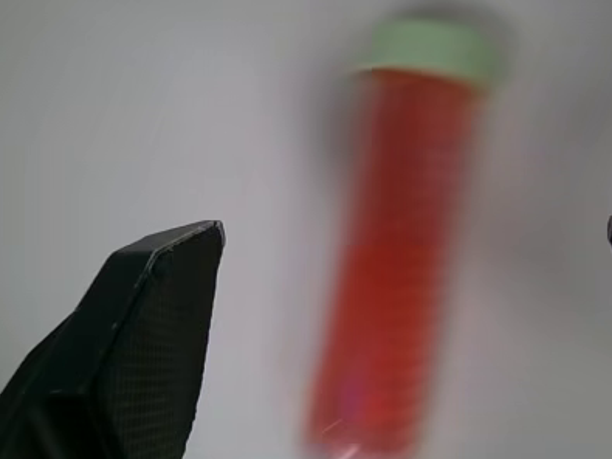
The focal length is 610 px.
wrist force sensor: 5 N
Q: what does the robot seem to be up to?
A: probably picking up or placing a tube
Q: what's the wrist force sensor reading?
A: 5 N
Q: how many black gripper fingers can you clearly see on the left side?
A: one
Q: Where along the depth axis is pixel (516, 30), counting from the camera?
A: 15.0 cm
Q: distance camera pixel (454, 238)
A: 14.3 cm
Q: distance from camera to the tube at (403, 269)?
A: 13.8 cm
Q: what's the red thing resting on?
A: a plain pale surface
